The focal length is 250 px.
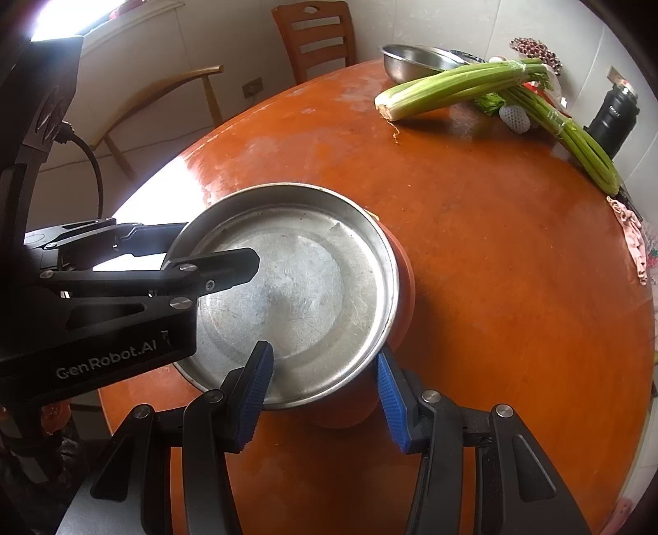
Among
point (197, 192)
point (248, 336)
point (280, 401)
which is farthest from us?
point (197, 192)

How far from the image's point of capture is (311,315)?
0.443 feet

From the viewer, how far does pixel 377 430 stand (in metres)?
0.138

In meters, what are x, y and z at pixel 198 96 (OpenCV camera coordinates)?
(-0.459, -0.673, 0.657)

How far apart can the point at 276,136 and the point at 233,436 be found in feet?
0.960

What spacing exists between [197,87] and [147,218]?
2.605 feet

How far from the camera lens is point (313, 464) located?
0.130 meters

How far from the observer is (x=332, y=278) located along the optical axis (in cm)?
14.2

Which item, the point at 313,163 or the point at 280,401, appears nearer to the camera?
the point at 280,401

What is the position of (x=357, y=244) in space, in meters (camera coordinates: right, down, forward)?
(0.019, -0.022, 0.146)

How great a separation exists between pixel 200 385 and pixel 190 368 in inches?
0.57

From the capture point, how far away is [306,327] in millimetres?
133

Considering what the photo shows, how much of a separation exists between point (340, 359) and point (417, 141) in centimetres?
26.4

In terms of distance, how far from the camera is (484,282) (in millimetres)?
179

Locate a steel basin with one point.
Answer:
(415, 62)

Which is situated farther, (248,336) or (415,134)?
(415,134)

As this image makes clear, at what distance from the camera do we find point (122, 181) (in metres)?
0.624

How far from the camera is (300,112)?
0.924 ft
